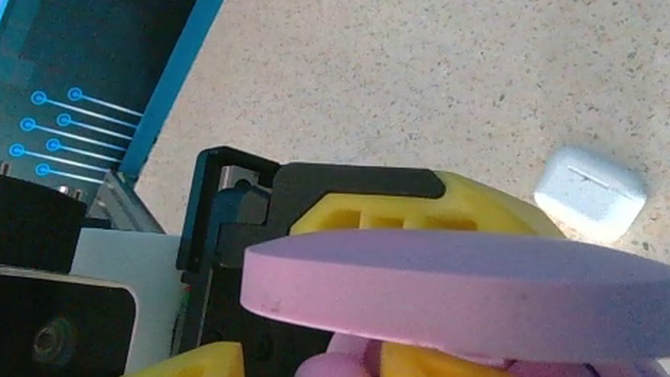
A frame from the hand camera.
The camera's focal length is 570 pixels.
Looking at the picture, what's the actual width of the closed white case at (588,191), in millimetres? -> roughly 58 mm
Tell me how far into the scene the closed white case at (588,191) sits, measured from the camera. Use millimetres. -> About 330 mm from the camera.
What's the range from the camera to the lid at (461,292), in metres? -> Roughly 0.06 m from the viewpoint.
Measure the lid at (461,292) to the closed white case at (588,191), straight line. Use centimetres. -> Close to 31 cm.
